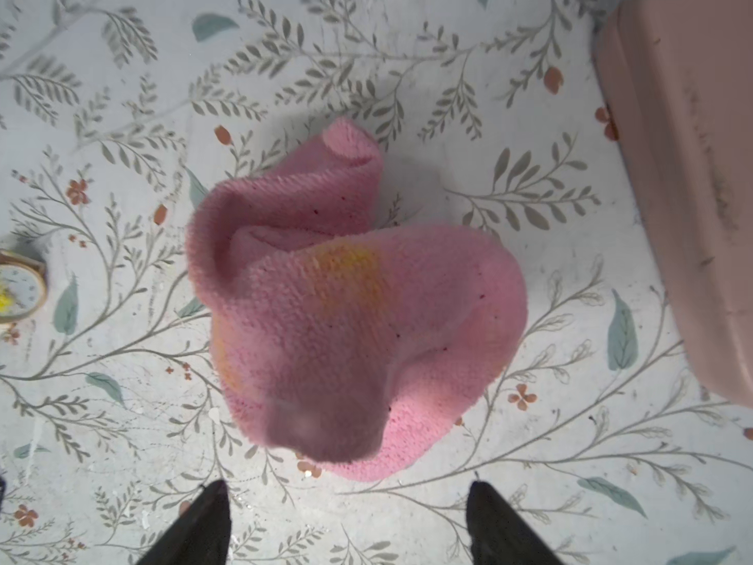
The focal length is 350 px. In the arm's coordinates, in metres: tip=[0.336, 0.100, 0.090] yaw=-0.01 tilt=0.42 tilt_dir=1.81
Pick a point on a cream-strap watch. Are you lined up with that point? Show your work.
Cream-strap watch: pixel (4, 290)
Spot straight below the gripper: (373, 400)
Gap right in the picture ~ -0.189 m
Gap up in the picture ~ 0.050 m
Picture right, in the arm's axes = (cos(yaw), sin(yaw)) = (cos(-0.01), sin(-0.01)) = (1.000, -0.010)
Picture up, in the arm's axes = (-sin(yaw), cos(yaw)) = (0.010, 1.000)
Move = gap right * picture right + gap up * picture up = -0.189 * (1.000, -0.010) + 0.050 * (0.010, 1.000) = (-0.189, 0.052) m
Goal = tip + move = (0.336, 0.100) + (-0.189, 0.052) = (0.147, 0.152) m
Distance to move = sqrt((-0.189)**2 + 0.052**2) = 0.196 m
Lined up (within 0.02 m)? 0.196 >= 0.02, so no
